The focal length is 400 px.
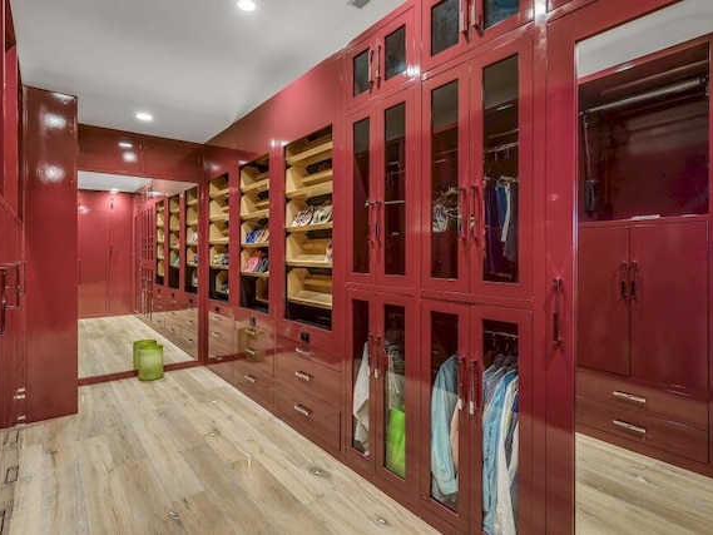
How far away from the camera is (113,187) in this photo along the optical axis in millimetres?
5401

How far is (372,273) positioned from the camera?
2.16m

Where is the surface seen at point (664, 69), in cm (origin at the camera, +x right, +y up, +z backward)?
(115, 74, -151)

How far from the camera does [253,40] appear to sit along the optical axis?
8.07 ft

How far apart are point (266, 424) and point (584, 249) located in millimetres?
2443

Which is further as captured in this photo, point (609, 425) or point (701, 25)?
point (609, 425)

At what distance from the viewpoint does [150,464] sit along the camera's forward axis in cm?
238

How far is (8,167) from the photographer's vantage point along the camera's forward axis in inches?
78.4

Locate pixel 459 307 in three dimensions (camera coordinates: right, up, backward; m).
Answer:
(0.44, -0.17, -1.73)

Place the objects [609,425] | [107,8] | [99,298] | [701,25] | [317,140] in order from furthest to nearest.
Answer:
1. [99,298]
2. [317,140]
3. [107,8]
4. [609,425]
5. [701,25]

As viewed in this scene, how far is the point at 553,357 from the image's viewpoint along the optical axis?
143cm

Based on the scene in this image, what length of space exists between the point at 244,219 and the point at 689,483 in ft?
11.2

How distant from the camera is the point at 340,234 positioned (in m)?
2.40

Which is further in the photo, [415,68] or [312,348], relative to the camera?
[312,348]

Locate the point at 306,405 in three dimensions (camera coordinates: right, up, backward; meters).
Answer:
(-0.35, -0.95, -2.73)

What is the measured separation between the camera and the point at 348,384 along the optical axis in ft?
7.70

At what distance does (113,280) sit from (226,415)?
359 cm

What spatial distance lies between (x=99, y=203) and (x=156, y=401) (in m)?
3.59

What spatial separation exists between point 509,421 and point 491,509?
1.26ft

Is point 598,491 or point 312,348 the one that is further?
point 312,348

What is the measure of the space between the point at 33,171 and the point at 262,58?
200 cm

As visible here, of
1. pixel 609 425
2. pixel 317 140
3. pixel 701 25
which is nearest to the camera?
pixel 701 25

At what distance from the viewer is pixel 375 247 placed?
2.15m
